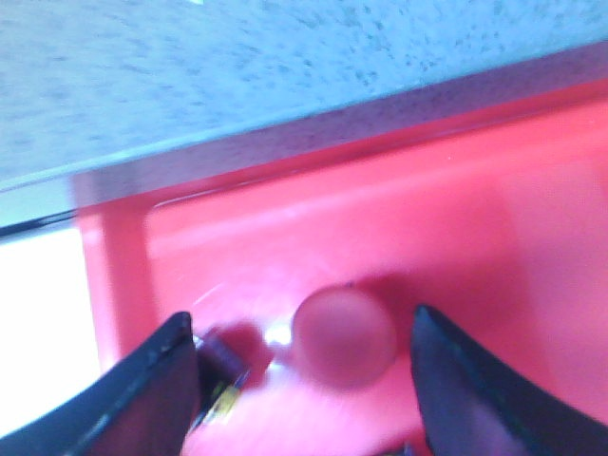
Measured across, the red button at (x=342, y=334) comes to 0.037 m.
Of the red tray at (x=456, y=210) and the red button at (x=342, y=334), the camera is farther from the red tray.
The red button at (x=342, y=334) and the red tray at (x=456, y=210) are 0.108 m apart.
